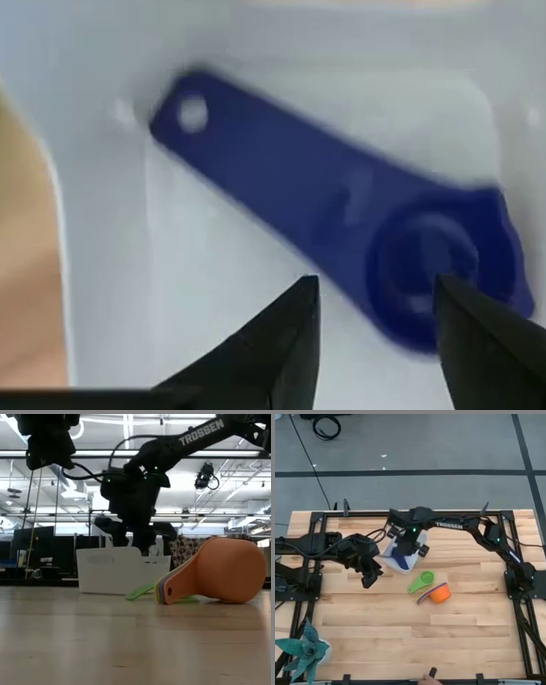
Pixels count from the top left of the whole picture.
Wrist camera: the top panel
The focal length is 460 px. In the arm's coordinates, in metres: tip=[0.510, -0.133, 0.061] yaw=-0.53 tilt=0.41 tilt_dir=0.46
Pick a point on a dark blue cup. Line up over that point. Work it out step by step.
Dark blue cup: at (342, 219)
Spot straight below the gripper: (347, 273)
Error right in the picture ≈ -0.002 m
Error up in the picture ≈ 0.016 m
Picture right, in the arm's axes = (cos(yaw), sin(yaw)) = (cos(-0.53), sin(-0.53)) = (0.863, -0.506)
Picture up, in the arm's axes = (-sin(yaw), cos(yaw)) = (0.506, 0.863)
Move = error right × picture right + error up × picture up = -0.002 × (0.863, -0.506) + 0.016 × (0.506, 0.863) = (0.006, 0.015) m
Target = tip + move = (0.510, -0.133) + (0.006, 0.015) = (0.516, -0.118) m
Distance to move = √(0.006² + 0.015²) = 0.016 m
Lined up before moving (within 0.02 m)? 0.016 < 0.02, so yes
